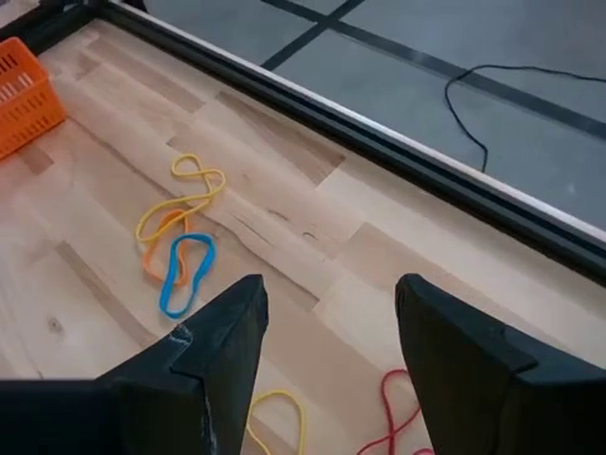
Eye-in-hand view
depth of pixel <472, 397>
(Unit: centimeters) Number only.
7.1

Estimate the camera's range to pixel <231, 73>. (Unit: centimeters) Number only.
43.6

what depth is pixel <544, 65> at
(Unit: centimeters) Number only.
155.1

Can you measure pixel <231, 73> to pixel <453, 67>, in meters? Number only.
1.430

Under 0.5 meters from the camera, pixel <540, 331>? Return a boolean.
True

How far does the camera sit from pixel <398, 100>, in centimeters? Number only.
155.6

